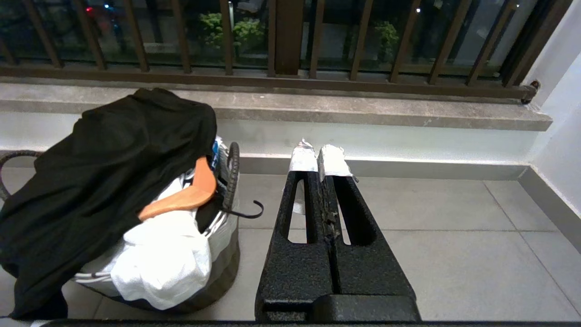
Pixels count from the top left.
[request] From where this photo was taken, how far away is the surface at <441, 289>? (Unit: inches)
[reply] 28.8 in
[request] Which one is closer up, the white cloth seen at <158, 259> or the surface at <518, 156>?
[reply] The white cloth seen at <158, 259>
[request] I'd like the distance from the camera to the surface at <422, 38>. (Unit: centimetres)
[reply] 84.1 cm
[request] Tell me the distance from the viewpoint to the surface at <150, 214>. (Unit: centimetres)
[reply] 45.4 cm
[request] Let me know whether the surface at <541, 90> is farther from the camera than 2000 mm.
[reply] No
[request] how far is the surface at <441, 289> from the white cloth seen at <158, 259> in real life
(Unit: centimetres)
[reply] 67.4 cm
